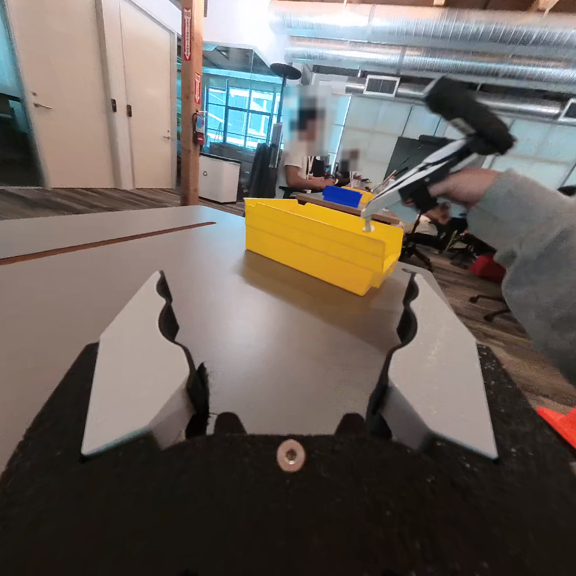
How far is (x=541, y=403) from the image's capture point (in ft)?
4.214

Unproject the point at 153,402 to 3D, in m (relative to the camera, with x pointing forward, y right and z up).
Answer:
(0.063, -0.035, -0.030)

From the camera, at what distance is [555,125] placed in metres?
4.602

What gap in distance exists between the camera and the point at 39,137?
2844mm

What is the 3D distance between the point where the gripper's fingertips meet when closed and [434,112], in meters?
0.332

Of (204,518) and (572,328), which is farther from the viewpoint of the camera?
(572,328)

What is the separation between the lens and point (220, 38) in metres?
3.854

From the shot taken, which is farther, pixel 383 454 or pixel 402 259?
pixel 402 259

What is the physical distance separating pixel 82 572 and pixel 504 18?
17.550ft

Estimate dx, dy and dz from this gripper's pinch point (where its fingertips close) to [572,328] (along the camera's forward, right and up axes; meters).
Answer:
(0.088, 0.283, -0.055)

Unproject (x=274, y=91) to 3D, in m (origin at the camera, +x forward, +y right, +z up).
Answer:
(4.909, -0.277, 4.001)

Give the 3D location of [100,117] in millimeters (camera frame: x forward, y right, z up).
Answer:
(3369, -2620, 2374)

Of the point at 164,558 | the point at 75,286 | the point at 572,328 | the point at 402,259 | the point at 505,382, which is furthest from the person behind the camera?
the point at 402,259

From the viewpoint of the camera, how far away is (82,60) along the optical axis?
300.0 centimetres

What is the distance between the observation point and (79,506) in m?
0.046

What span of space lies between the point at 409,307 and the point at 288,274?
349 mm

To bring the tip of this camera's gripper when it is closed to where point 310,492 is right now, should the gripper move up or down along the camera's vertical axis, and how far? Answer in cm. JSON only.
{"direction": "down", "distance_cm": 5.3}

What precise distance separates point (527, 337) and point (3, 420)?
9.308 ft

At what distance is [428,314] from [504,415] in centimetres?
4.0

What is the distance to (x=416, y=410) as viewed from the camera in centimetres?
6.2

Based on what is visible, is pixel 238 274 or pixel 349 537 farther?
pixel 238 274

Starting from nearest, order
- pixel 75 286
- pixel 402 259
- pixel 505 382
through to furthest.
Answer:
pixel 505 382 → pixel 75 286 → pixel 402 259

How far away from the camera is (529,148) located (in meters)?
4.832

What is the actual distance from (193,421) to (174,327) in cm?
10.3

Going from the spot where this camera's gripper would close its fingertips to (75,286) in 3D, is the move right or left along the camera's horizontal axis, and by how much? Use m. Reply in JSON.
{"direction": "left", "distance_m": 0.249}

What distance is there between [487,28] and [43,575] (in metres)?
5.280

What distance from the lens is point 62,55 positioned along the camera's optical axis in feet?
9.240
